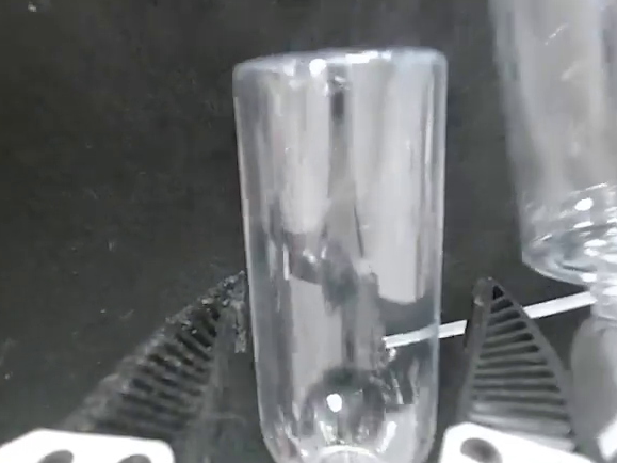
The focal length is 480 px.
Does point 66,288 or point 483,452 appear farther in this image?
point 66,288

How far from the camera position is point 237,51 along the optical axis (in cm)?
11.8

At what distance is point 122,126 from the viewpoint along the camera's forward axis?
12.0cm

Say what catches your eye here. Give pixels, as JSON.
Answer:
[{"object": "clear uncapped bottle", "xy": [339, 244]}]

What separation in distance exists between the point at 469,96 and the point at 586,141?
33mm

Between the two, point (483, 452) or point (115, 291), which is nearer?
point (483, 452)

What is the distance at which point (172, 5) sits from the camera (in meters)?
0.11

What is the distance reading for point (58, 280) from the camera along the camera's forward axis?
0.13 m

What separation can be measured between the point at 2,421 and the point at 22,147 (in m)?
0.08

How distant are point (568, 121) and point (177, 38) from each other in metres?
0.10

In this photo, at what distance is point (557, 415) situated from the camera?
0.10 m

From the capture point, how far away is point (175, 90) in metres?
0.12

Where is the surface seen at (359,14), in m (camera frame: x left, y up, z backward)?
(-0.012, 0.052, -0.118)

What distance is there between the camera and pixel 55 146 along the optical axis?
120 millimetres

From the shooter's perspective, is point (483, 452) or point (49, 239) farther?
point (49, 239)

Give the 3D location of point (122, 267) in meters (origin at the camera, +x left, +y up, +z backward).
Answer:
(0.050, -0.010, -0.129)

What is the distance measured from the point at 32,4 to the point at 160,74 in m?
0.03

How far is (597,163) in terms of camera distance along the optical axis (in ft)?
0.43
